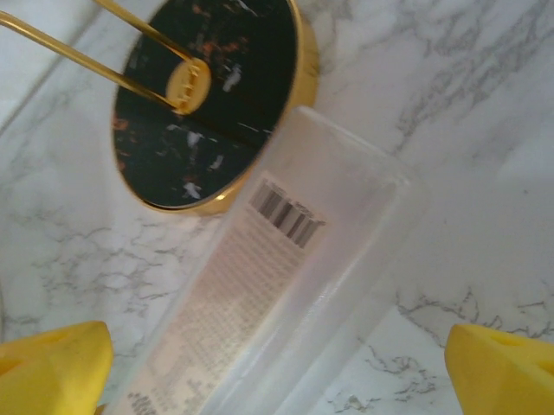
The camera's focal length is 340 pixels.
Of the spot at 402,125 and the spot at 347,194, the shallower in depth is the spot at 347,194.
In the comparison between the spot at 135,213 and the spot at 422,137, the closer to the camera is the spot at 422,137.
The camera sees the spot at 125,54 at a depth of 11.2 in.
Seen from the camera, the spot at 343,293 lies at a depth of 4.7 in.
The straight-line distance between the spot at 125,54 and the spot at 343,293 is 10.8 in.
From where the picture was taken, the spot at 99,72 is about 6.4 in away.
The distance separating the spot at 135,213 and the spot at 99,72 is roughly 4.3 in.
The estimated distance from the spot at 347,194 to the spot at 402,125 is 2.8 in.
